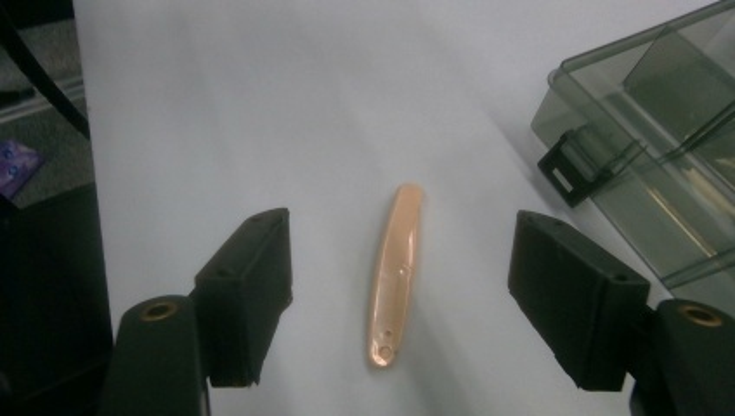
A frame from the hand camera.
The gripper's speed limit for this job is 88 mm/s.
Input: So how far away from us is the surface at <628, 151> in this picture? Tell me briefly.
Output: It's roughly 0.148 m from the lens.
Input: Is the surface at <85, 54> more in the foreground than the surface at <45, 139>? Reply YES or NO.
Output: YES
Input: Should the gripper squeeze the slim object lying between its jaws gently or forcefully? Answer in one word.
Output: Gently
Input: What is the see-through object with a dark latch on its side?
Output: It is a clear plastic storage case with compartments.
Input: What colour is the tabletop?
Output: The tabletop is white.
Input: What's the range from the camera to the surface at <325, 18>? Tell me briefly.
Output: About 0.244 m from the camera.
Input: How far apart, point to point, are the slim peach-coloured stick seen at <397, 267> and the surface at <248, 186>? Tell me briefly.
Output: Straight line: 0.084 m.
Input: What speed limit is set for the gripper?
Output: The gripper's speed limit is 88 mm/s.
